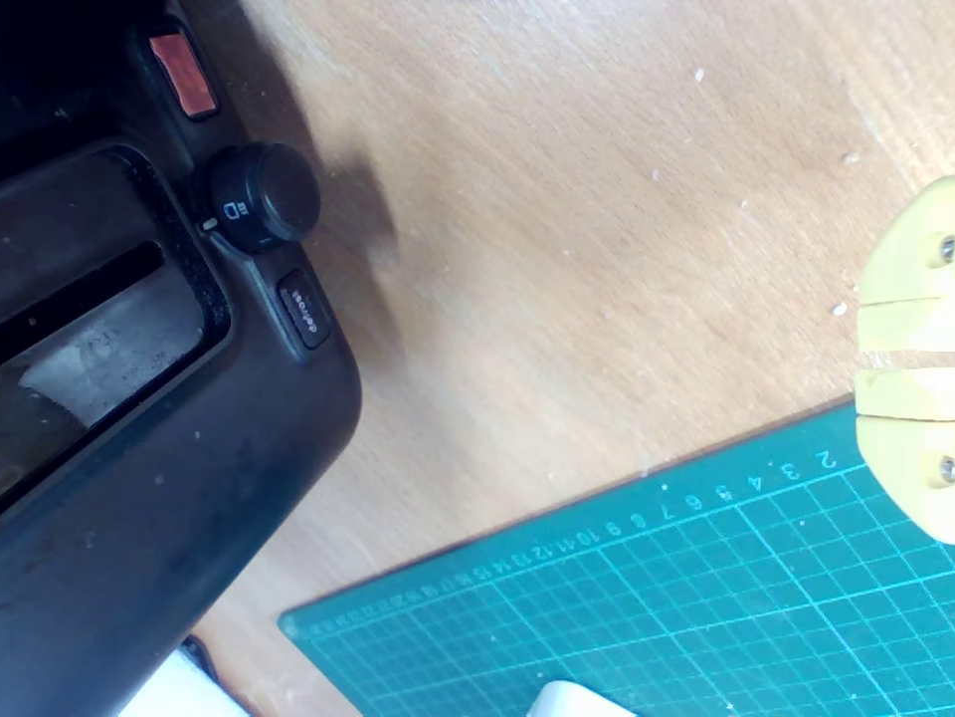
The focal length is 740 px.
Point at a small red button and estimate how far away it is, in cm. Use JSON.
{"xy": [173, 51], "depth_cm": 25.3}
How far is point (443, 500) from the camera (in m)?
0.394
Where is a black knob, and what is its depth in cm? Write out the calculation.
Location: (266, 195)
Edge pixels: (214, 207), (317, 183)
Size in pixels = √((317 − 214)² + (207 − 183)²) = 106 px
Actual size ≈ 3.8 cm
Distance = focal length × actual size ÷ size in pixels = 740 × 3.8 ÷ 106 = 26.5 cm
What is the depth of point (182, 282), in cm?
24.9
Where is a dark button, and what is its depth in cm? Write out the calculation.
Location: (300, 300)
Edge pixels: (288, 275), (322, 342)
Size in pixels = √((322 − 288)² + (342 − 275)²) = 75 px
Actual size ≈ 2.9 cm
Distance = focal length × actual size ÷ size in pixels = 740 × 2.9 ÷ 75 = 28.6 cm
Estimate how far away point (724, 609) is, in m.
0.348
